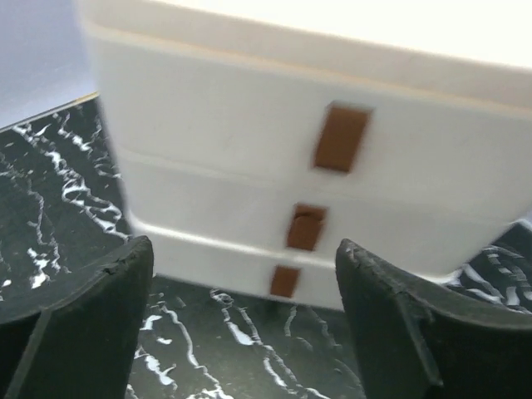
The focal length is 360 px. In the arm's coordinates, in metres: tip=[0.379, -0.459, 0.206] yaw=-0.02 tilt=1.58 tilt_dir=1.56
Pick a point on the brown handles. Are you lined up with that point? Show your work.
Brown handles: pixel (307, 226)
Going straight down, the gripper lands at: (217, 371)
Offset right in the image ≈ 0.047 m
Offset up in the image ≈ 0.058 m
Image right, in the arm's axes = (cos(yaw), sin(yaw)) = (cos(-0.02), sin(-0.02)) = (1.000, -0.020)
Image up, in the arm's axes = (-sin(yaw), cos(yaw)) = (0.020, 1.000)
Move = offset right × image right + offset up × image up = 0.047 × (1.000, -0.020) + 0.058 × (0.020, 1.000) = (0.048, 0.057) m
New position = tip + move = (0.379, -0.459) + (0.048, 0.057) = (0.427, -0.402) m
Distance to move = √(0.048² + 0.057²) = 0.075 m
Lined up (within 0.02 m)? 0.075 ≥ 0.02, so no
